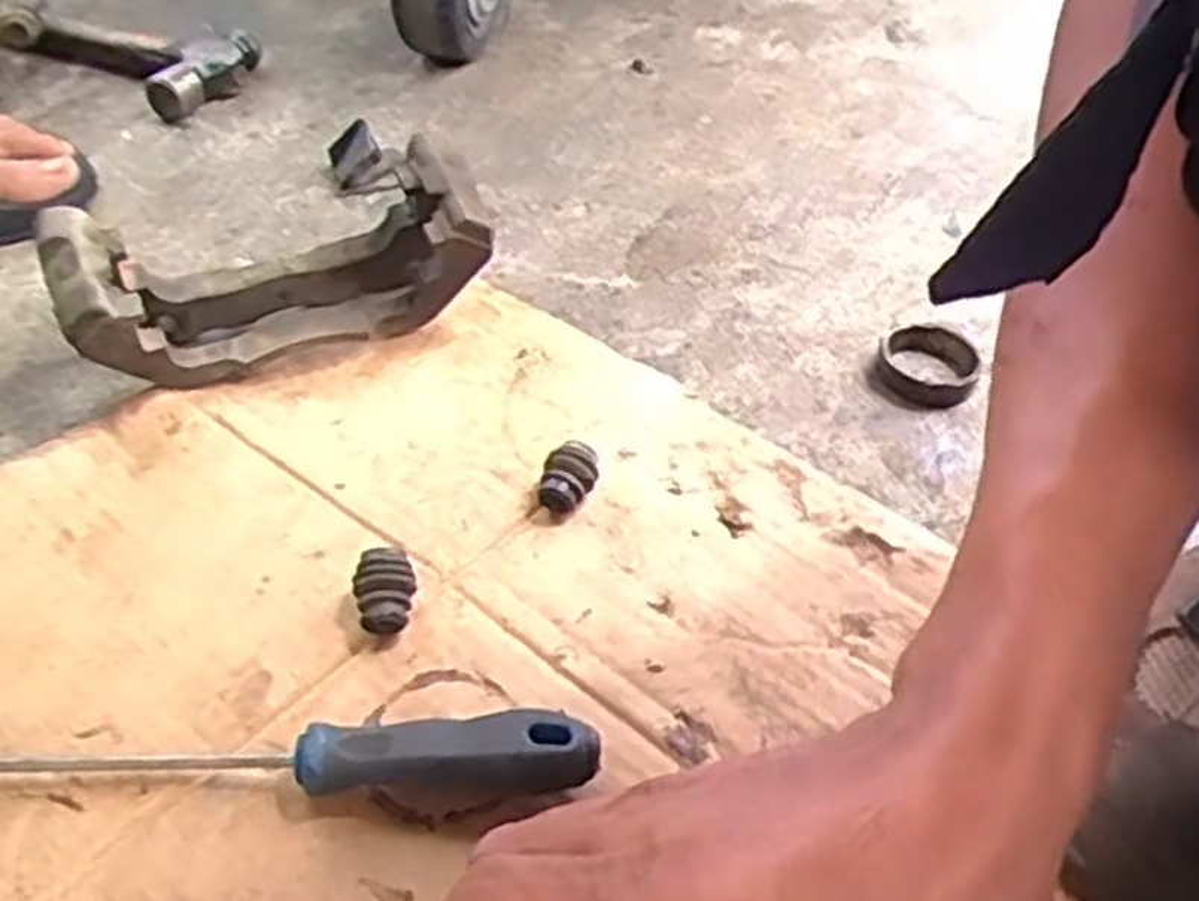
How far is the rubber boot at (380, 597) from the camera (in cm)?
43.0
